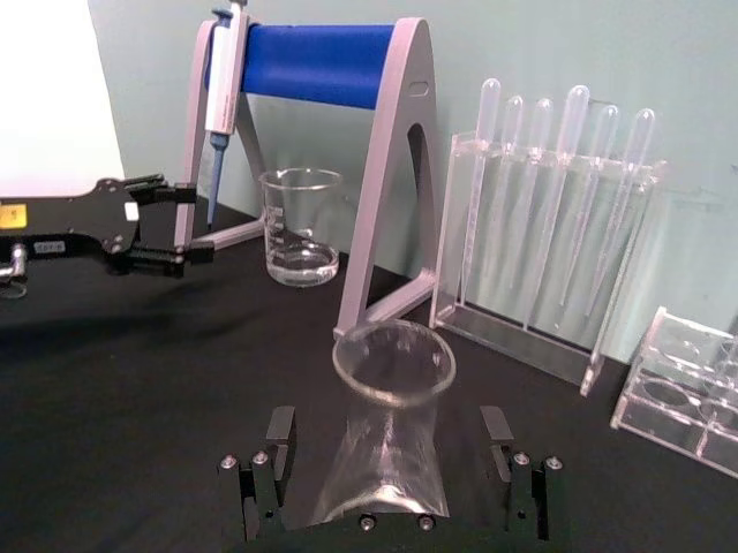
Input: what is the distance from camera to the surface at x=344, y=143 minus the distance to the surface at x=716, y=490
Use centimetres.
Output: 26.6cm
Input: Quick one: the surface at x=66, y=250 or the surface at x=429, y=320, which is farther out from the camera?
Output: the surface at x=429, y=320
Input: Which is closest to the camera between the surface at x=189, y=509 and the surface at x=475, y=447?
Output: the surface at x=189, y=509
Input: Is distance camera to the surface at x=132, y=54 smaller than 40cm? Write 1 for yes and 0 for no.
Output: 0
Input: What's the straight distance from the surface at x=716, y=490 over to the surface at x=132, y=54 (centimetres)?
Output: 99.3cm
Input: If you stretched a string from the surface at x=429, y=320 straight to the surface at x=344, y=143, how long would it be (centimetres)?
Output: 25.1cm
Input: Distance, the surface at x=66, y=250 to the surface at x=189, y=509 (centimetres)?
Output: 20.2cm
